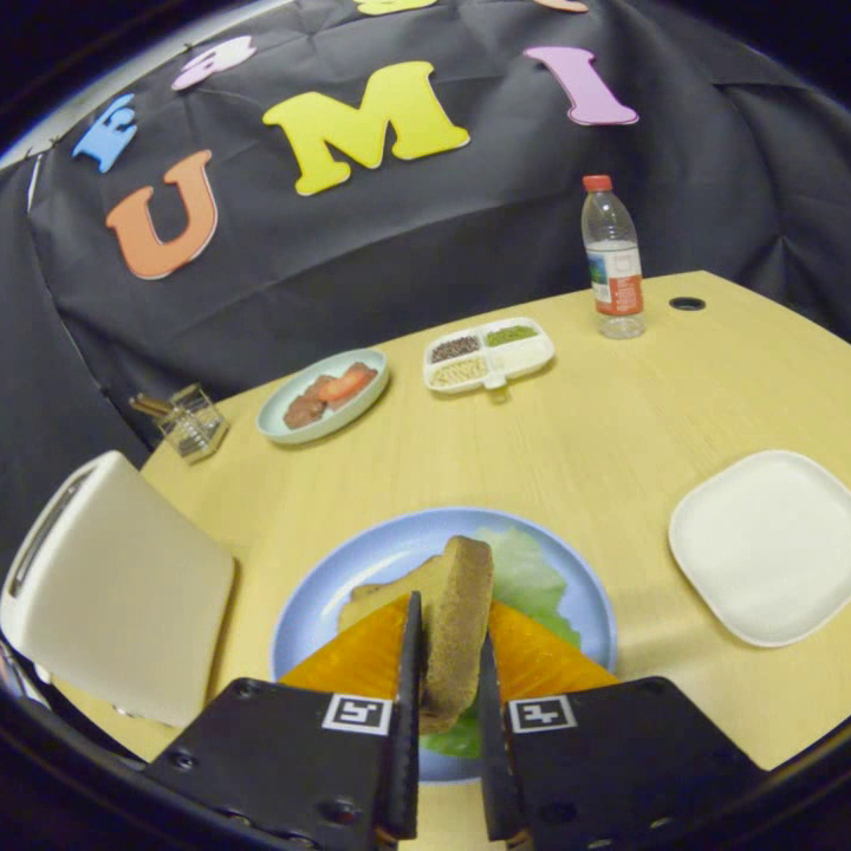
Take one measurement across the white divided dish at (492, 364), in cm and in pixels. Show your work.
Physical span: about 16.5 cm
Edge pixels: (423, 371), (551, 341)
Span in pixels = sqrt((551 - 423)^2 + (371 - 341)^2) = 131 px
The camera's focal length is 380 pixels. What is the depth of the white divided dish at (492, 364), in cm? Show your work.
Depth = focal length * physical span / span in pixels = 380 * 16.5 / 131 = 47.9 cm
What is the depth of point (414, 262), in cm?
66.6
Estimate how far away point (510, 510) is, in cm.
27.4
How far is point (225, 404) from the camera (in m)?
0.70
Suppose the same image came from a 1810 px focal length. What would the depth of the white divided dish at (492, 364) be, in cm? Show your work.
Depth = focal length * physical span / span in pixels = 1810 * 16.5 / 131 = 228.0 cm
